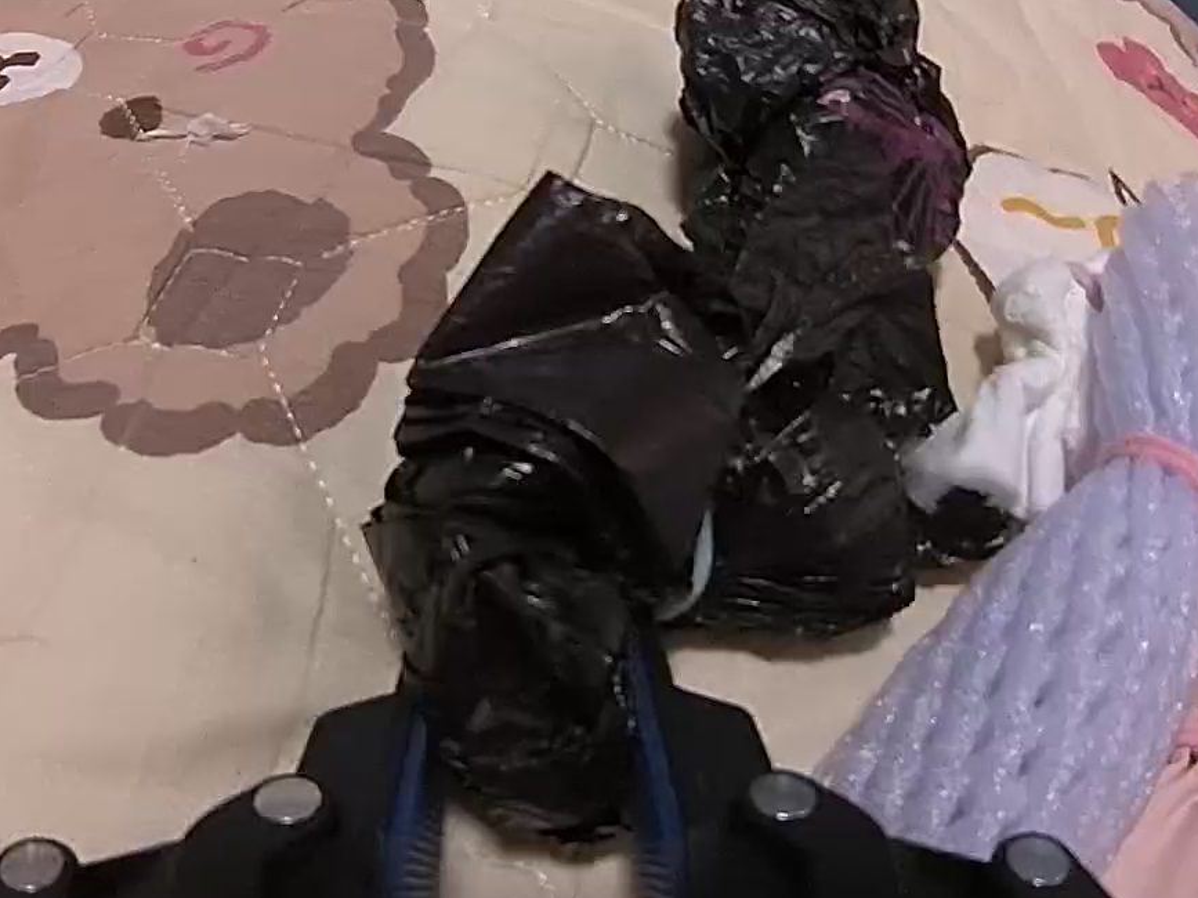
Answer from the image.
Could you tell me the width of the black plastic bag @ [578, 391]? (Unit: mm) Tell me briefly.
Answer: Something like 39 mm.
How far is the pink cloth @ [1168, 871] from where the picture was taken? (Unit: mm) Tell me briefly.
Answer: Roughly 86 mm from the viewpoint.
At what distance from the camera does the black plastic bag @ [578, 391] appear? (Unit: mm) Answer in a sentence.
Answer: The depth is 104 mm.
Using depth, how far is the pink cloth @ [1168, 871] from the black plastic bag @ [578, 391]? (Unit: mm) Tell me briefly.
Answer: 115 mm
